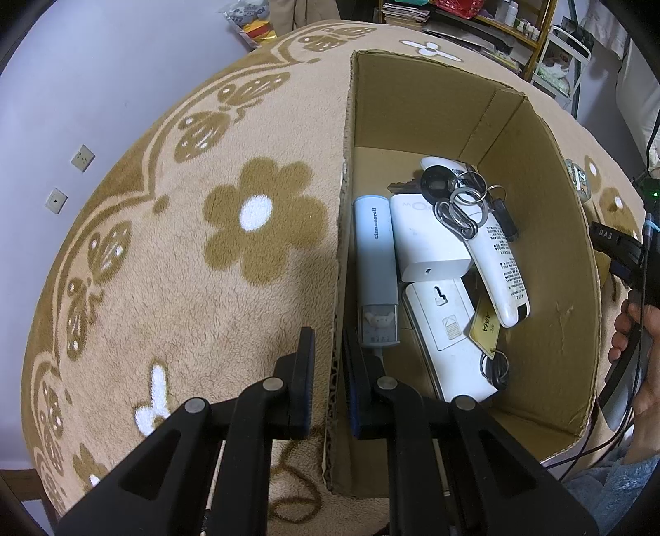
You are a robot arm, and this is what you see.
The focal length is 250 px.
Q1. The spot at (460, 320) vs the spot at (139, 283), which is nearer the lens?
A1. the spot at (460, 320)

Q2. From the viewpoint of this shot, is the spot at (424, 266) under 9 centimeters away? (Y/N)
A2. N

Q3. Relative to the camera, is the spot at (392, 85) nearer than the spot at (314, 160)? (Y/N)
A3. Y

